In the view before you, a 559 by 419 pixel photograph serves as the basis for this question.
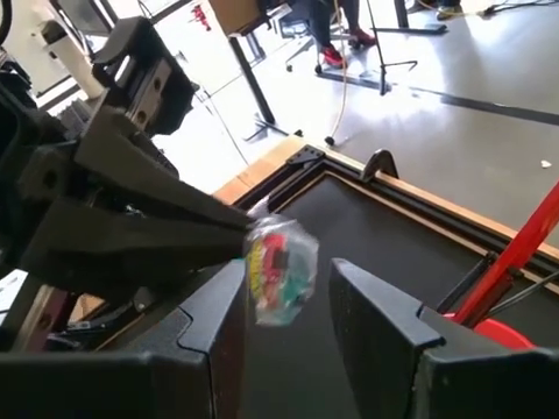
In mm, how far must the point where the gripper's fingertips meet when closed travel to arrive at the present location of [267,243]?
16

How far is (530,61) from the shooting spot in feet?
7.360

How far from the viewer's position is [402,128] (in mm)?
2248

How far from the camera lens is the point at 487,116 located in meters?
2.031

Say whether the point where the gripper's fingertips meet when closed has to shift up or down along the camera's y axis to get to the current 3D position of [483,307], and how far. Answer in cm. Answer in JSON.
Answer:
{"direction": "down", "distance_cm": 6.4}

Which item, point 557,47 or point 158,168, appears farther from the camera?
point 557,47

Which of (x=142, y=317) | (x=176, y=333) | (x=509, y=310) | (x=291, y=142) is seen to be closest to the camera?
(x=176, y=333)

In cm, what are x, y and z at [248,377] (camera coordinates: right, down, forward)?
(-4.0, 21.6, 48.2)

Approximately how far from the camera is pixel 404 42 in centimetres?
309.3

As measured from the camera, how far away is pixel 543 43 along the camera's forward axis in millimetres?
2328

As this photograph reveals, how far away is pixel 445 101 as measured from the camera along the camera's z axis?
89.53 inches

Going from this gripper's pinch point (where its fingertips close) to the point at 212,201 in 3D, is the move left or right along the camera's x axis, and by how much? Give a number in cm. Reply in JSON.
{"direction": "left", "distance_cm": 2.9}

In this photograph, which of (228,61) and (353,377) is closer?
(353,377)

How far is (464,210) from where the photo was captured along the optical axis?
53.9 cm

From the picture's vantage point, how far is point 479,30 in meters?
2.743

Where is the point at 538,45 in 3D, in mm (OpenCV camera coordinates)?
(1540, -976, 2324)

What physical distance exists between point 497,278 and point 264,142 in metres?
2.513

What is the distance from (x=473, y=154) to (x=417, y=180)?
0.290 metres

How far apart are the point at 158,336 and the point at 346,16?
10.832ft

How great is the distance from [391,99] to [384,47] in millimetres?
914

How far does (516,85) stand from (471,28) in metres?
0.947

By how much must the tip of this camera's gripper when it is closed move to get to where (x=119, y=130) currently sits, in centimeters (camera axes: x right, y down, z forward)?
(-6.8, -5.0, 3.8)

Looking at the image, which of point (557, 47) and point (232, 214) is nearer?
point (232, 214)

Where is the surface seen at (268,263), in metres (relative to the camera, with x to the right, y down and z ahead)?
(-0.004, 0.017, 0.119)

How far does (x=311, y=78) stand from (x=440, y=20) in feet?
3.648

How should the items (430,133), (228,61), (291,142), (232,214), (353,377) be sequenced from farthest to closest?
(228,61)
(430,133)
(291,142)
(232,214)
(353,377)

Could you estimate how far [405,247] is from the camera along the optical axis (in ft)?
1.772
